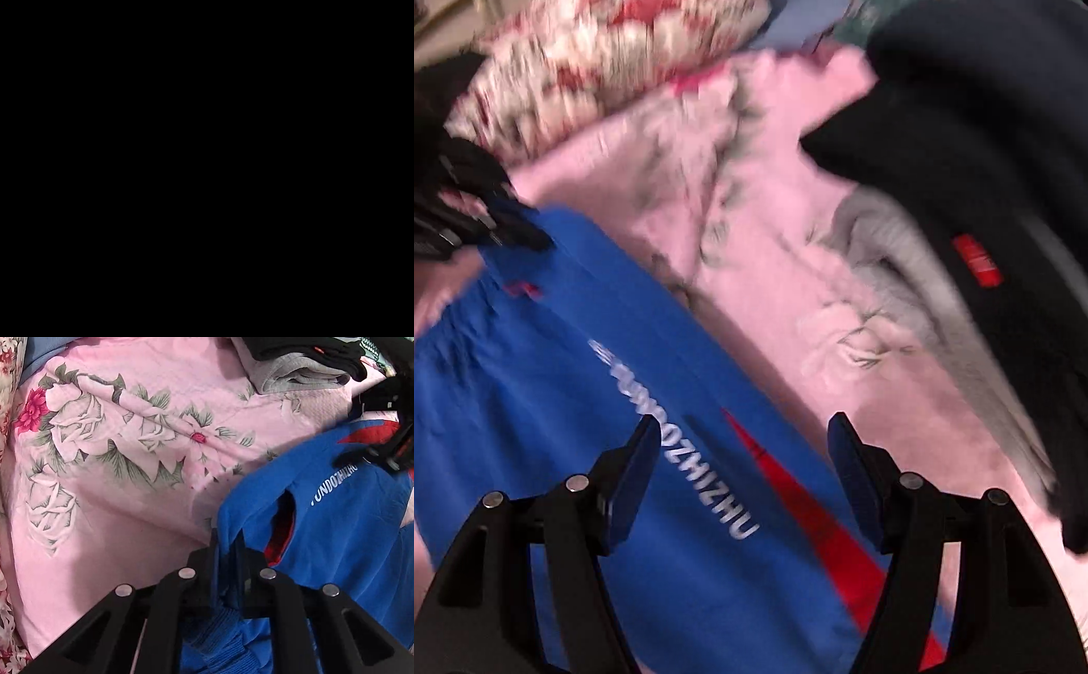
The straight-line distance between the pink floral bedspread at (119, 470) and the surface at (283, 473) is 13 cm.
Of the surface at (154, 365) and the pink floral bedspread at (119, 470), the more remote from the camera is the surface at (154, 365).
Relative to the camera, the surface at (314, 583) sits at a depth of 14 cm.
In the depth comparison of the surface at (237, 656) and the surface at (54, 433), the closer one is the surface at (237, 656).
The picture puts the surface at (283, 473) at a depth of 15 cm.
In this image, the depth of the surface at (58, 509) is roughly 13 cm.
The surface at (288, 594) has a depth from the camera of 7 cm.
